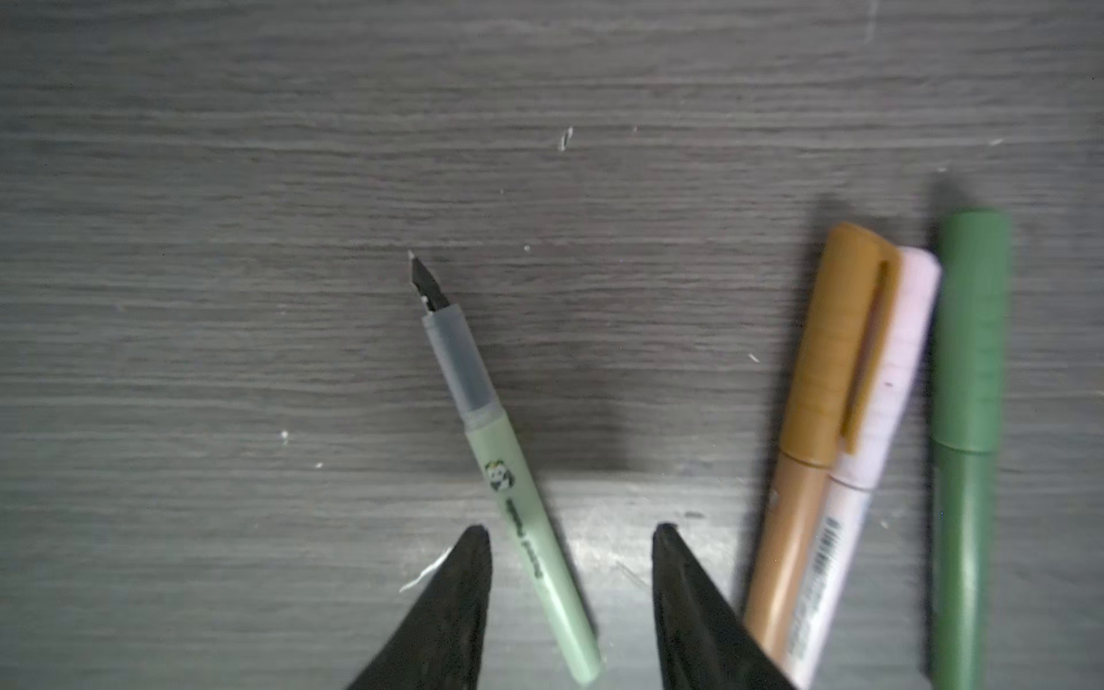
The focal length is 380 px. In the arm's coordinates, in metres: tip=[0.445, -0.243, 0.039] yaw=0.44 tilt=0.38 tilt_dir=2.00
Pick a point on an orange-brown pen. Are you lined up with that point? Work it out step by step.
Orange-brown pen: pixel (860, 260)
Going straight down, the gripper lands at: (562, 504)
Gap right in the picture ~ 0.074 m
Gap up in the picture ~ 0.066 m
Picture right, in the arm's axes = (cos(yaw), sin(yaw)) = (cos(0.44), sin(0.44)) = (0.905, 0.426)
Picture up, in the arm's axes = (-sin(yaw), cos(yaw)) = (-0.426, 0.905)
Move = gap right * picture right + gap up * picture up = 0.074 * (0.905, 0.426) + 0.066 * (-0.426, 0.905) = (0.039, 0.091) m
New position = tip + move = (0.445, -0.243) + (0.039, 0.091) = (0.484, -0.152) m
Distance to move = sqrt(0.039**2 + 0.091**2) = 0.099 m
Lined up (within 0.02 m)? 0.099 >= 0.02, so no
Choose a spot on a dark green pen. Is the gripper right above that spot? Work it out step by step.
Dark green pen: pixel (968, 351)
Going straight down, the gripper lands at: (562, 504)
Gap right in the picture ~ 0.105 m
Gap up in the picture ~ 0.045 m
Picture right, in the arm's axes = (cos(yaw), sin(yaw)) = (cos(0.44), sin(0.44)) = (0.905, 0.426)
Picture up, in the arm's axes = (-sin(yaw), cos(yaw)) = (-0.426, 0.905)
Move = gap right * picture right + gap up * picture up = 0.105 * (0.905, 0.426) + 0.045 * (-0.426, 0.905) = (0.076, 0.085) m
New position = tip + move = (0.445, -0.243) + (0.076, 0.085) = (0.521, -0.158) m
Distance to move = sqrt(0.076**2 + 0.085**2) = 0.114 m
Lined up (within 0.02 m)? 0.114 >= 0.02, so no
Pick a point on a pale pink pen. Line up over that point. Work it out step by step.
Pale pink pen: pixel (857, 472)
Going straight down, the gripper lands at: (562, 504)
Gap right in the picture ~ 0.078 m
Gap up in the picture ~ 0.014 m
Picture right, in the arm's axes = (cos(yaw), sin(yaw)) = (cos(0.44), sin(0.44)) = (0.905, 0.426)
Picture up, in the arm's axes = (-sin(yaw), cos(yaw)) = (-0.426, 0.905)
Move = gap right * picture right + gap up * picture up = 0.078 * (0.905, 0.426) + 0.014 * (-0.426, 0.905) = (0.065, 0.046) m
New position = tip + move = (0.445, -0.243) + (0.065, 0.046) = (0.510, -0.197) m
Distance to move = sqrt(0.065**2 + 0.046**2) = 0.080 m
Already lined up (within 0.02 m)? 0.080 >= 0.02, so no
